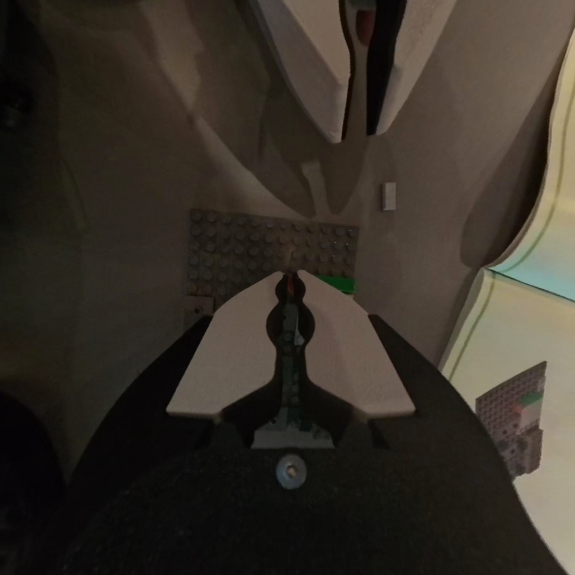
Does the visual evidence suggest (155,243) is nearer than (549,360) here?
Yes

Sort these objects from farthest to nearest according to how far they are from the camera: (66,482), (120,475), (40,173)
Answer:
1. (66,482)
2. (40,173)
3. (120,475)

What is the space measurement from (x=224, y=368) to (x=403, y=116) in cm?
16.6

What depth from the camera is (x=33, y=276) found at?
5.67 inches

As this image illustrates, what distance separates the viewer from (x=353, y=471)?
4.9 cm

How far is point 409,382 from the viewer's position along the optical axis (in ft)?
0.228

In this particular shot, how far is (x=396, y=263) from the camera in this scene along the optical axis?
15.8 centimetres

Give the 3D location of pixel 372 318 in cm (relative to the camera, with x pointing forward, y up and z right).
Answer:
(9.4, -1.1, 3.2)

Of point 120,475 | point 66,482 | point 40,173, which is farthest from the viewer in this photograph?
point 66,482

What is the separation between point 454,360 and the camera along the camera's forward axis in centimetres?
16.4

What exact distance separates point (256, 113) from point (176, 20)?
5.8 centimetres

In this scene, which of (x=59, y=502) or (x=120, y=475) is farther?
(x=59, y=502)

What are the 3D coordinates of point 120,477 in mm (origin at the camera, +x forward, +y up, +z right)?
(52, -38, -34)

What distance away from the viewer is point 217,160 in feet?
0.473

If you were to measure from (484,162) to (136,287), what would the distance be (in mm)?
219

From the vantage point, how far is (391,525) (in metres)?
0.042

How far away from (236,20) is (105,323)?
17.9 centimetres

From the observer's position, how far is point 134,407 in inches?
2.56

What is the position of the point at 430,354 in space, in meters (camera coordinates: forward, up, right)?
(0.167, -0.044, 0.095)

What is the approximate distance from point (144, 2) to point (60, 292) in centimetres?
15.7

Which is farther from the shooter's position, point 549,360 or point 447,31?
point 549,360

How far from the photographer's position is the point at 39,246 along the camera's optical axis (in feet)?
0.468

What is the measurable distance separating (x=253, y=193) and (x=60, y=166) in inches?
4.00
